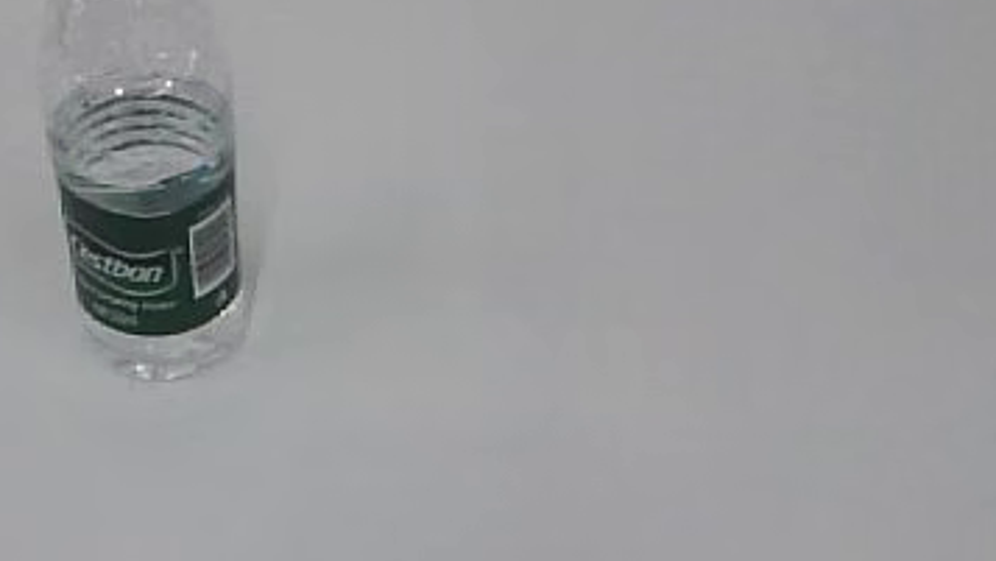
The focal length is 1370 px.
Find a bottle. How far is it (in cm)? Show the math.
Location: (143, 126)
Edge pixels: (46, 117), (233, 103)
Span in the image = √((233 - 46)² + (117 - 103)²) = 188 px
True span ≈ 5.7 cm
Distance = focal length · true span / span in the image = 1370 · 5.7 / 188 = 41.5 cm
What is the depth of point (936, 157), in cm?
55.6
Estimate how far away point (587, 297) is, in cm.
50.5
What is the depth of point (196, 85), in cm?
40.8
